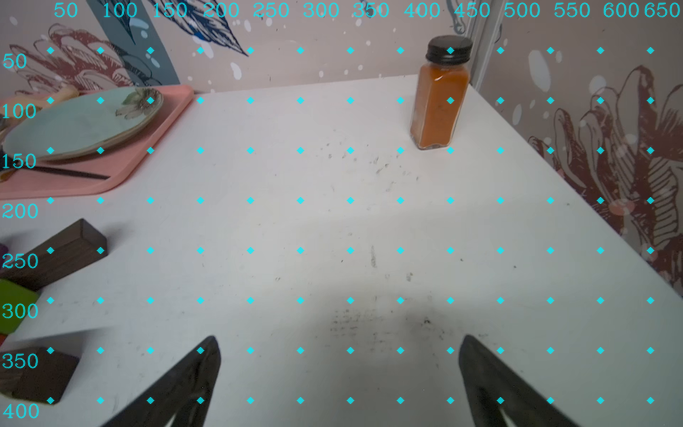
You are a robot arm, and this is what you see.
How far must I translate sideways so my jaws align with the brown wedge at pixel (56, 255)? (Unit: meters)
0.241 m left to line up with the brown wedge at pixel (56, 255).
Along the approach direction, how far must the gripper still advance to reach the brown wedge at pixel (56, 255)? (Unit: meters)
Something like 0.101 m.
